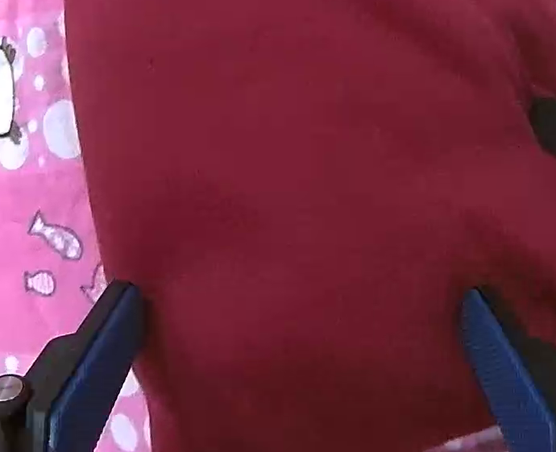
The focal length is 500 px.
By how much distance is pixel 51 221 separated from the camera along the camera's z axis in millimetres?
180

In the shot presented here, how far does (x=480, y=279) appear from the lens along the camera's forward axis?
13.5 cm

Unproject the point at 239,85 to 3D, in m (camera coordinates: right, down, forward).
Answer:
(-0.011, -0.040, 0.137)

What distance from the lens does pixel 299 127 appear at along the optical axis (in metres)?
0.136

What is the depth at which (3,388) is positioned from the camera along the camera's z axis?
7.7cm

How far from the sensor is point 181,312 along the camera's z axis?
130mm

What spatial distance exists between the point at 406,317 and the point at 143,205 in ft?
0.254

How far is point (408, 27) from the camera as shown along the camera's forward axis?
0.142m

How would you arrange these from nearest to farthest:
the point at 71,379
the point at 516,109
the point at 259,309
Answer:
the point at 71,379 → the point at 259,309 → the point at 516,109

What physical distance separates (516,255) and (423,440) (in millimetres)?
61

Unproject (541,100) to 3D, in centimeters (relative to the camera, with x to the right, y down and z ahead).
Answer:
(9.2, -4.2, 15.2)

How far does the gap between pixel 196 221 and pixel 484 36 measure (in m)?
0.110

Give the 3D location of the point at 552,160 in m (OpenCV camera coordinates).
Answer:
(0.091, -0.020, 0.147)

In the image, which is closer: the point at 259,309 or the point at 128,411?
the point at 259,309

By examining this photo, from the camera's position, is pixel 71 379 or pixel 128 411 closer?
pixel 71 379

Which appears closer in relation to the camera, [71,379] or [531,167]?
[71,379]

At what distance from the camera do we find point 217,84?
0.137 m

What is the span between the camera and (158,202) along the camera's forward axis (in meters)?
0.133

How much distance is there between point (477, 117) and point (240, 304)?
9.2 centimetres

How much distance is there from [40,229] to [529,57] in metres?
0.198

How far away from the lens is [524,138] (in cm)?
14.8

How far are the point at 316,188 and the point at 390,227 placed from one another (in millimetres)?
23

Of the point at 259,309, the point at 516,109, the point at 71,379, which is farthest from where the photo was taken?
the point at 516,109
